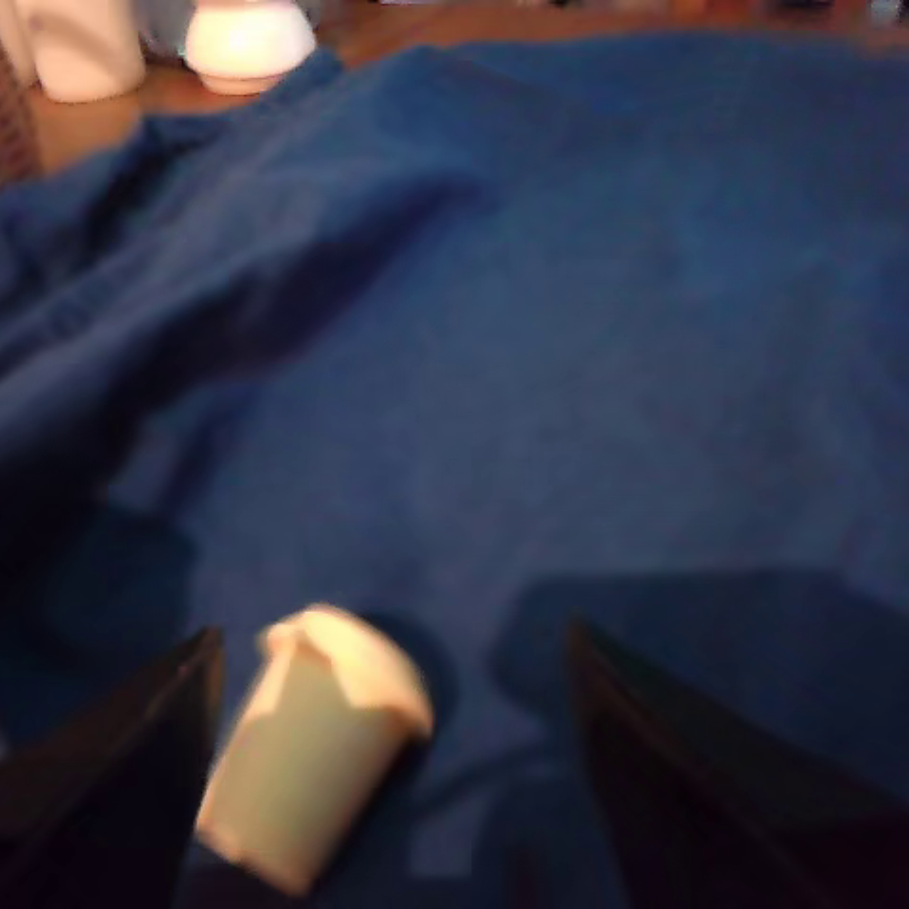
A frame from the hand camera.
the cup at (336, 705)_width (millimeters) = 29
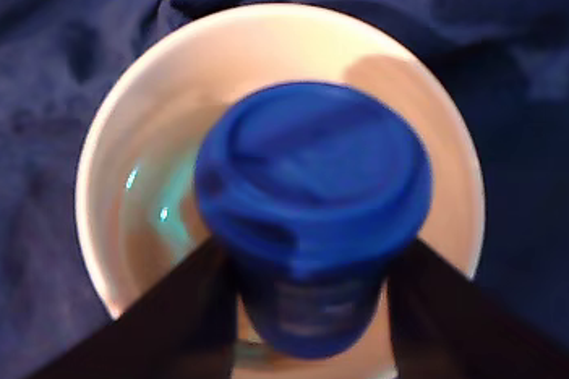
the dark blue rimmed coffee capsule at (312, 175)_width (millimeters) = 30
